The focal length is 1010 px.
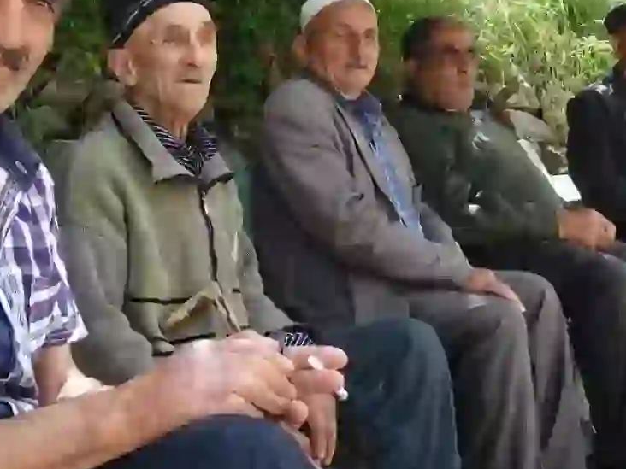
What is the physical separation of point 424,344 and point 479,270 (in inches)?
30.0

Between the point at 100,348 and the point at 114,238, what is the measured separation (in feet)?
0.85

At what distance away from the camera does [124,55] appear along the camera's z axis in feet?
8.01

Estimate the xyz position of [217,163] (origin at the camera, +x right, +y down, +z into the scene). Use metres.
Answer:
(-0.23, -0.17, 2.40)

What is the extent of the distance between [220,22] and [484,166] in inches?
49.4

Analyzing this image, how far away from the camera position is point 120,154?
2.26 metres

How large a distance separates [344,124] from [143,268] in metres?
0.96

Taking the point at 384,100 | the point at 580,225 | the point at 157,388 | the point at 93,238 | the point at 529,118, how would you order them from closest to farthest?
the point at 157,388, the point at 93,238, the point at 580,225, the point at 384,100, the point at 529,118

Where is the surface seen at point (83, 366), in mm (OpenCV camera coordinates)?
(-476, 273, 2078)

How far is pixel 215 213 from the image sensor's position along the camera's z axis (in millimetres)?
2371

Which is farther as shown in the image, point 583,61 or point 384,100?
point 583,61

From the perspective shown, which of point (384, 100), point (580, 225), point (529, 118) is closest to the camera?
point (580, 225)

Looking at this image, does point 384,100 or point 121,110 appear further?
point 384,100

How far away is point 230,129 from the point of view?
162 inches

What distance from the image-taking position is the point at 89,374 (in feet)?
6.83

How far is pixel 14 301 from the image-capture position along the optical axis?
54.0 inches

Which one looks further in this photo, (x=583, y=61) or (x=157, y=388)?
(x=583, y=61)

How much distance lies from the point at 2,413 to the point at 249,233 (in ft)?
5.33

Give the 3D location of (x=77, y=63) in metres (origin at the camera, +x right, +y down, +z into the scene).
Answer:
(-0.88, -0.64, 3.74)

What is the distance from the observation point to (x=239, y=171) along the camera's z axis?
301cm

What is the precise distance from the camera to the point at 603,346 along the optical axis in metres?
3.38

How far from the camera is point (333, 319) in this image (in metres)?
2.87

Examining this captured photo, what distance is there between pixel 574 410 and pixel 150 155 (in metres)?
1.51
